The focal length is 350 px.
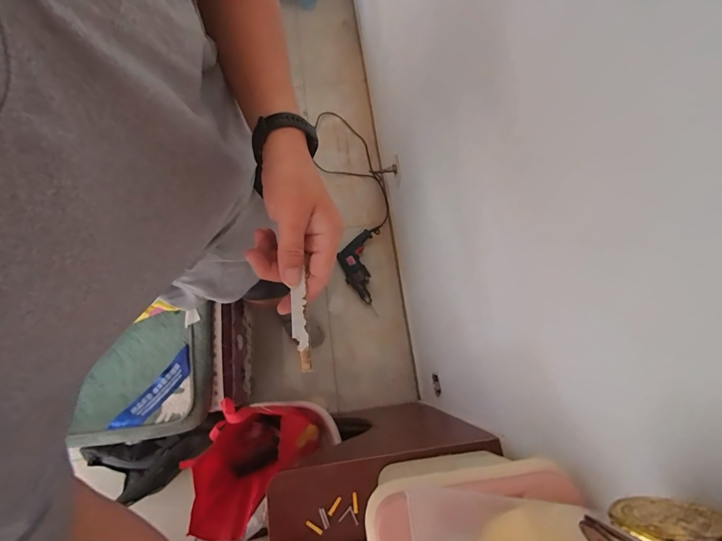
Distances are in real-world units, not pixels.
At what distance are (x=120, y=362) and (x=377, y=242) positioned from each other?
1.001m

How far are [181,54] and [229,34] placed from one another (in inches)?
4.44

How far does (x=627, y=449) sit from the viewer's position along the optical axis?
0.372 metres

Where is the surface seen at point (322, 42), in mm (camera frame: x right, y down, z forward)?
(-222, -1287, 1975)

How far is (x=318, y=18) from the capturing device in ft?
6.730

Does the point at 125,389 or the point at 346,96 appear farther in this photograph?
the point at 346,96

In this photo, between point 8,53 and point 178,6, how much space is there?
117mm

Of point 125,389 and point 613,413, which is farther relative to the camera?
point 125,389

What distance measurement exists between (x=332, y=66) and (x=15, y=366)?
203.8 cm

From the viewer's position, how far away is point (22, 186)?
212 mm

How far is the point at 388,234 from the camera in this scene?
1514 millimetres

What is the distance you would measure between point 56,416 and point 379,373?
4.259 ft

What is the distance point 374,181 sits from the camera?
1.609 metres

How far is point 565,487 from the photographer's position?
384 mm

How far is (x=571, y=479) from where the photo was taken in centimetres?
39.3

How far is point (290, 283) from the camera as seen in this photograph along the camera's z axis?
31.7cm

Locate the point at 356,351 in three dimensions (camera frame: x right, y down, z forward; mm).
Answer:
(-22, 356, 1538)

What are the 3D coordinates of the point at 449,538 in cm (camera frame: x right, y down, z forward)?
(8.8, 26.6, 34.9)

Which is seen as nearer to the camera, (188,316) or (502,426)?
(502,426)

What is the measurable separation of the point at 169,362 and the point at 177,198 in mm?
804

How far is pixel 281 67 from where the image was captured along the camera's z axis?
37.6cm

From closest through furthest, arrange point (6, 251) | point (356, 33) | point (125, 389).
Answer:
point (6, 251), point (125, 389), point (356, 33)

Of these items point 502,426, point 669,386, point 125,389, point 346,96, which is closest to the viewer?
point 669,386
